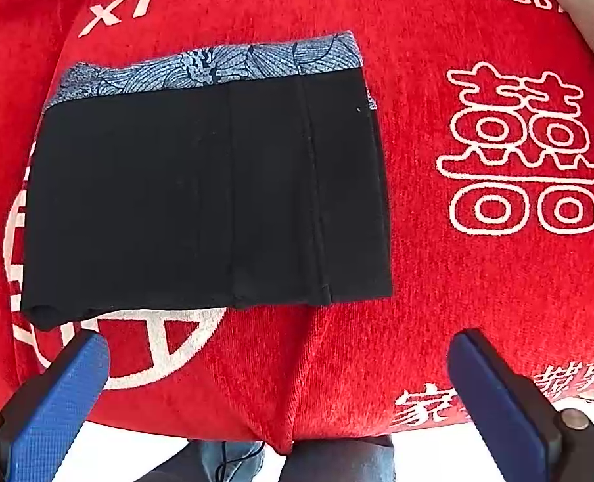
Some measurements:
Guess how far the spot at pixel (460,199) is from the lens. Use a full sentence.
The spot at pixel (460,199) sits 316 millimeters from the camera.
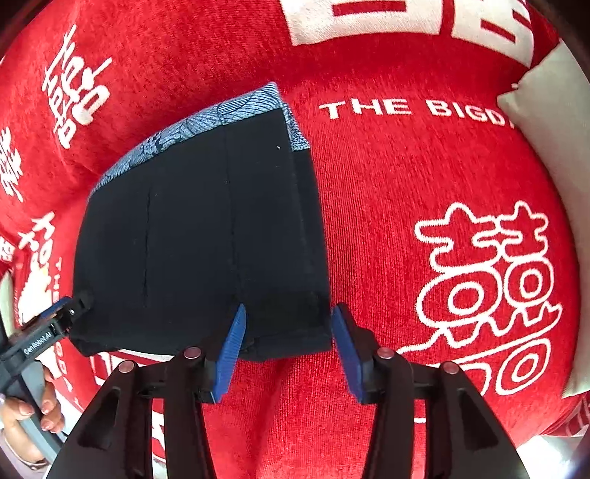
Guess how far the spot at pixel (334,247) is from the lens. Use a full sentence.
The spot at pixel (334,247) sits 166 millimeters from the camera.
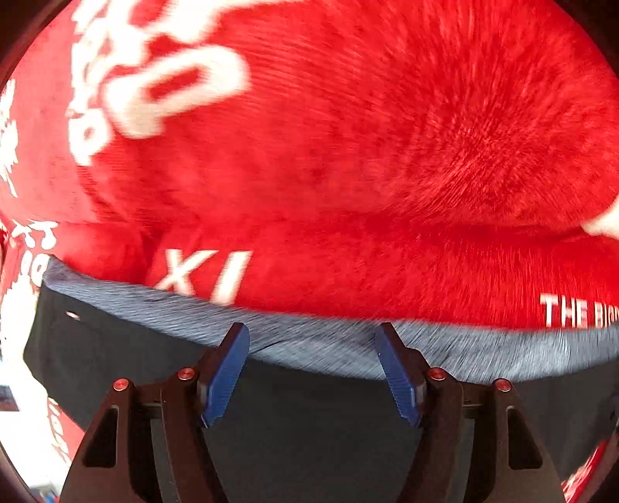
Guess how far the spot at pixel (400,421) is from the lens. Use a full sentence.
The spot at pixel (400,421) sits 125 millimeters from the camera.
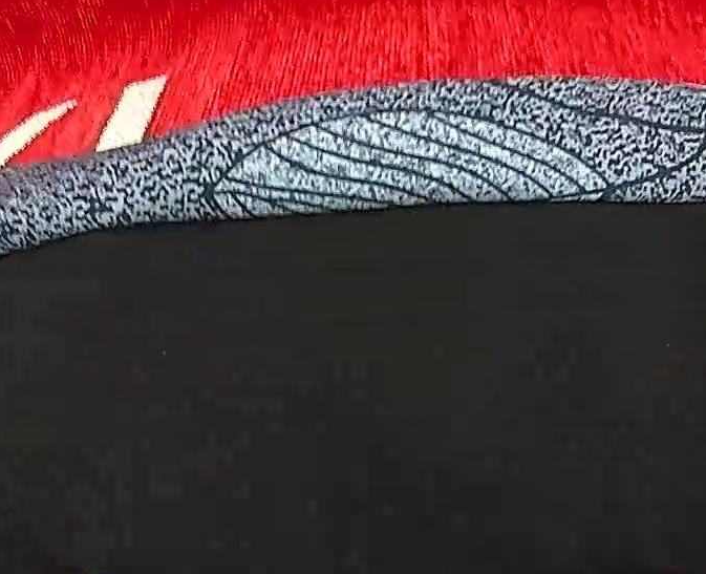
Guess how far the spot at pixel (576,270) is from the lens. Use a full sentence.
The spot at pixel (576,270) sits 138 millimeters from the camera.
